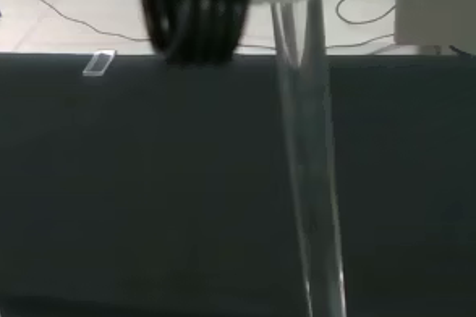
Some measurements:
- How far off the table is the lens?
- Roughly 14.4 inches
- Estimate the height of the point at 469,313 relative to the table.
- Roughly 0.0 inches
